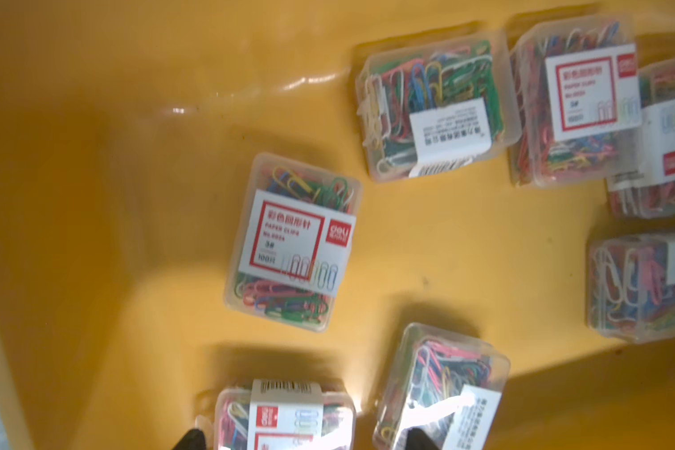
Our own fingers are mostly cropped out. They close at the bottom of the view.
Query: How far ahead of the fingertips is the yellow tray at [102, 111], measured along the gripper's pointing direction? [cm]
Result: about 8.8 cm
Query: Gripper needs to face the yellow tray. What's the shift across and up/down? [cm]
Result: 9.0 cm left / 8.7 cm up
